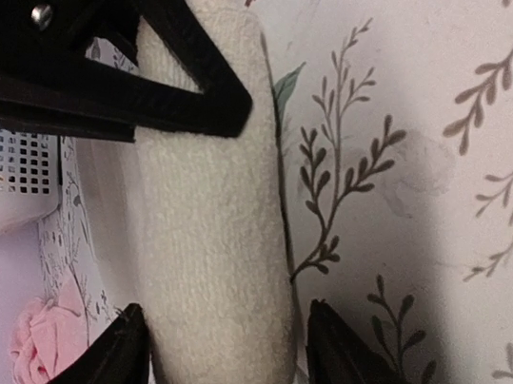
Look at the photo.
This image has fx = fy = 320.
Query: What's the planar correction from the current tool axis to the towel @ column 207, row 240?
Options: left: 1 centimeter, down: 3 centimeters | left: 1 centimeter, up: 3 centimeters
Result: left: 1 centimeter, up: 3 centimeters
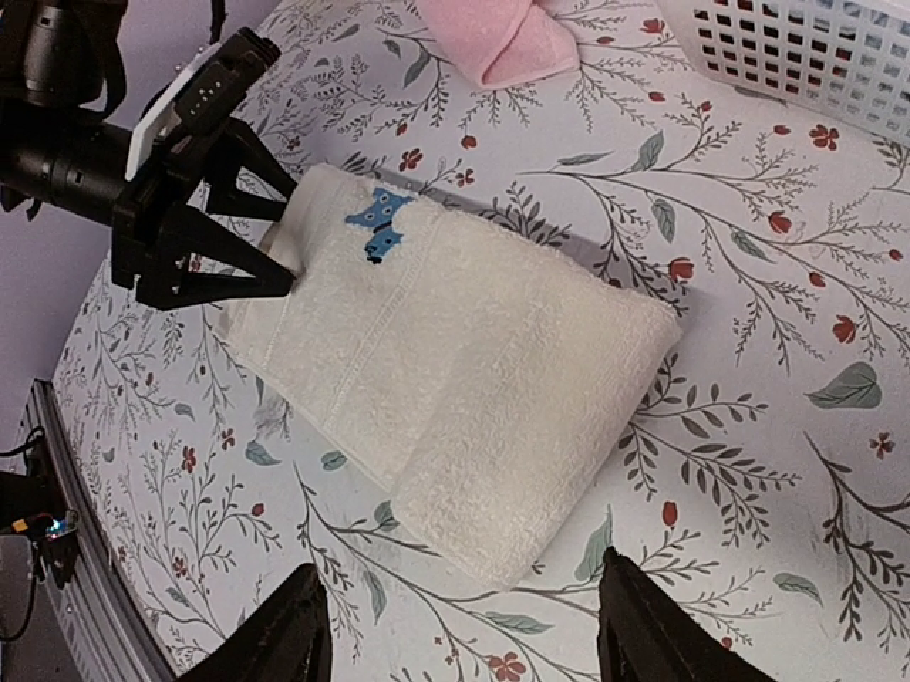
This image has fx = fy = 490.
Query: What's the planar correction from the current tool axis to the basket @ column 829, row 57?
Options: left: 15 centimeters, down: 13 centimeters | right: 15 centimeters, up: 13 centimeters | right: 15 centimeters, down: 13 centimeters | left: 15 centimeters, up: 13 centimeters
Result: right: 15 centimeters, up: 13 centimeters
